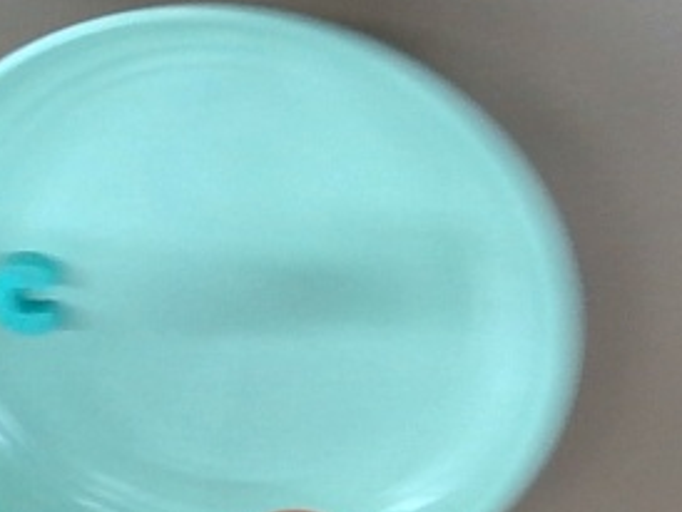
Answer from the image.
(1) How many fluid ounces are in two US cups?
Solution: 16 fluid ounces
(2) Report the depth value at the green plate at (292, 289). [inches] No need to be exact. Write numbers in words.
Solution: Eleven inches
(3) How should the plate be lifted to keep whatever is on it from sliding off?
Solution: Keep it level and grip the rim firmly.
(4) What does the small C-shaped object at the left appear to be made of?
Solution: It looks like it is made of plastic or a similar molded material.
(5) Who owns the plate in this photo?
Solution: I can't tell from the photo who owns the plate.
